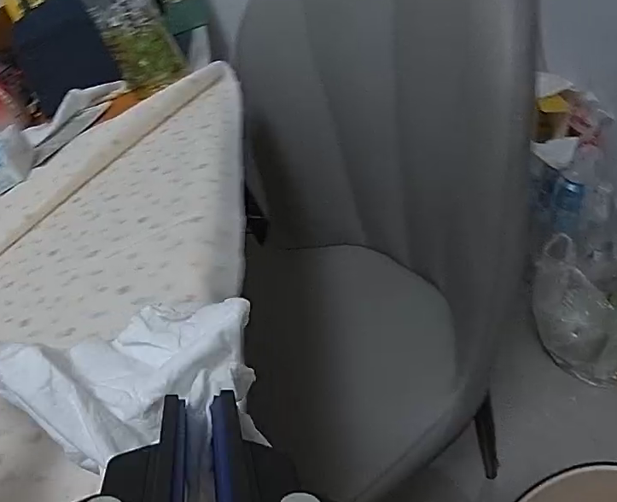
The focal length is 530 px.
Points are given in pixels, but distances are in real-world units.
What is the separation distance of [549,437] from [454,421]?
486 millimetres

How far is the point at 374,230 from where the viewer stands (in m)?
0.730

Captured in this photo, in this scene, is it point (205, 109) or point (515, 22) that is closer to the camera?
point (515, 22)

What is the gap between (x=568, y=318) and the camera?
89.1 cm

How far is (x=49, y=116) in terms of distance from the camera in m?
0.723

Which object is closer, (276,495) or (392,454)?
(276,495)

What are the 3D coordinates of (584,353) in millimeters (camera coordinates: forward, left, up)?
(900, -542, -185)

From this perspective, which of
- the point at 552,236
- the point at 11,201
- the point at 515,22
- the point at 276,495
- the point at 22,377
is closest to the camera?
the point at 276,495

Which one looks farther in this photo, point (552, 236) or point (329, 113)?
point (552, 236)

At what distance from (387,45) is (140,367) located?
1.744 ft

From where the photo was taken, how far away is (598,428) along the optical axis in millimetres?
843

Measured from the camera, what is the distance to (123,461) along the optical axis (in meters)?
0.086

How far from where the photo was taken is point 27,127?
0.743 meters

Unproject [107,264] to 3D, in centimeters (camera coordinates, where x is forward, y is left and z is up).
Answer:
(36.3, 14.5, -0.9)

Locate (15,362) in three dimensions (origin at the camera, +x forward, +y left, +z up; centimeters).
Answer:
(11.2, 7.1, -2.8)

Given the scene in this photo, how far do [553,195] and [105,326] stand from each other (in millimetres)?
873

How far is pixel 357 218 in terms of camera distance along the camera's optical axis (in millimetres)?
740

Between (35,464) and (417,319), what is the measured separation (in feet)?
1.576

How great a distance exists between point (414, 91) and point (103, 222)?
0.353 metres

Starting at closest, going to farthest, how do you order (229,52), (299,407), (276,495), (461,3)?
1. (276,495)
2. (461,3)
3. (299,407)
4. (229,52)

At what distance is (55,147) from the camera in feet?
2.051

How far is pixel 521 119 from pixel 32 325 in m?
0.392

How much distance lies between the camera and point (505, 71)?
14.32 inches
